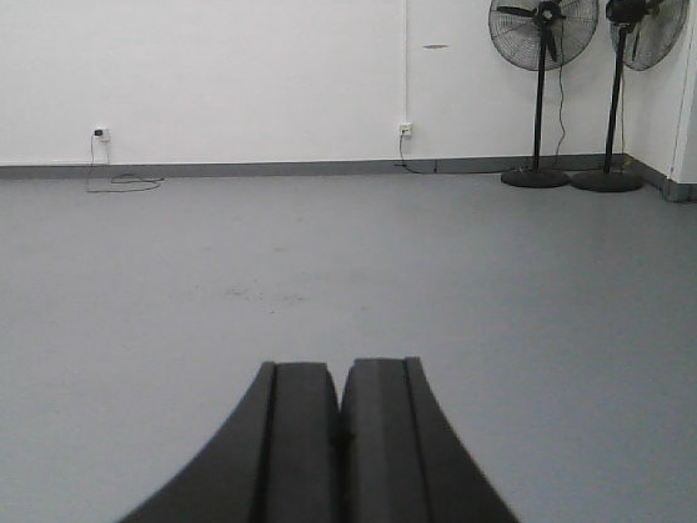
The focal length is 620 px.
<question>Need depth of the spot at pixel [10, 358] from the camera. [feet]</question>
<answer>~6.5 ft</answer>
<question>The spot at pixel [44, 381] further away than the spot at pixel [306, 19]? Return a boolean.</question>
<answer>false</answer>
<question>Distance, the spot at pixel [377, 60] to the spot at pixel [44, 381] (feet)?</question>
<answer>~9.2 ft</answer>
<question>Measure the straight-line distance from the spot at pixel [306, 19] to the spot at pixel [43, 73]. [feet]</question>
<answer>~5.7 ft</answer>
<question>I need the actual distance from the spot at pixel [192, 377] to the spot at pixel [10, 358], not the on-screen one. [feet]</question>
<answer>~2.1 ft</answer>
